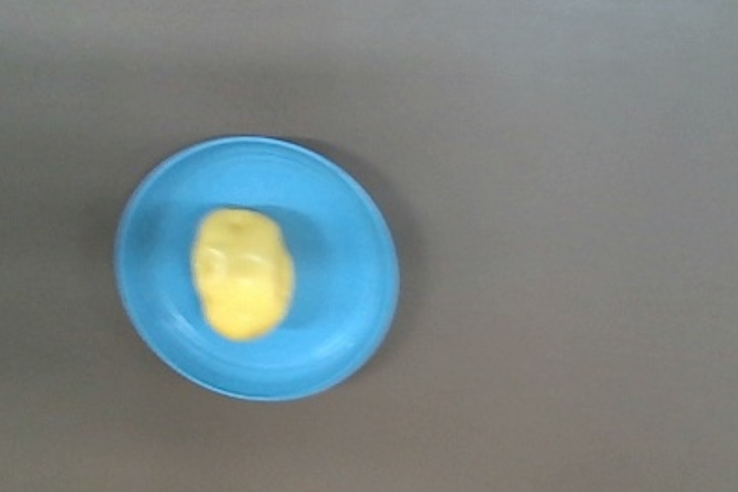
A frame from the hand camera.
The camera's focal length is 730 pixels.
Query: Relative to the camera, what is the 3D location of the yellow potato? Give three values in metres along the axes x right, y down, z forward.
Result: [-0.096, 0.010, 0.478]
